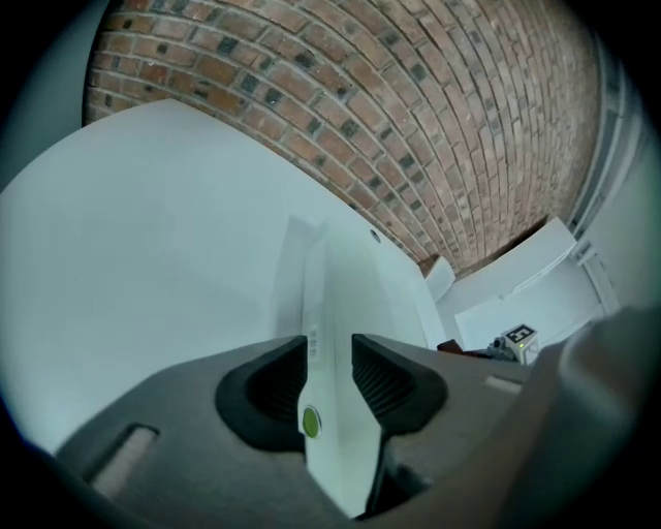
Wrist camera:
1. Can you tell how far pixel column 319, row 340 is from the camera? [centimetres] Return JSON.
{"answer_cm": 13.4}
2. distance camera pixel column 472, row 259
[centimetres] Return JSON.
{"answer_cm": 94.0}
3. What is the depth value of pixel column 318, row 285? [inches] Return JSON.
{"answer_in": 6.9}
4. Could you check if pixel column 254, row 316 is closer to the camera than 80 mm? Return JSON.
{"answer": false}
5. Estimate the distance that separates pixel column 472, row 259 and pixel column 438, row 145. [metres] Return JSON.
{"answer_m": 1.013}
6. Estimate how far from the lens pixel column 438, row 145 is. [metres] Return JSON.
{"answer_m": 0.352}
